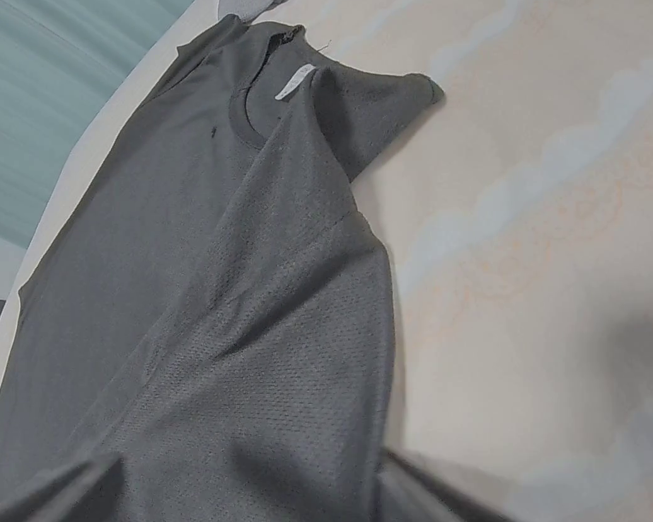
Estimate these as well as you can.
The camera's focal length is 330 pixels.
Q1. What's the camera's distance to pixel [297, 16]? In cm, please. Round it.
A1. 26 cm

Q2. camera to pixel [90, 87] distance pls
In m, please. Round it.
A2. 1.26 m

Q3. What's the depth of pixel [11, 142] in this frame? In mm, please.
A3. 1262 mm

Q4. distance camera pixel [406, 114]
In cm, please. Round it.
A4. 13 cm

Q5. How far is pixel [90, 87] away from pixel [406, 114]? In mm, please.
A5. 1820 mm

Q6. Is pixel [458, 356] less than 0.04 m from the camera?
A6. nope

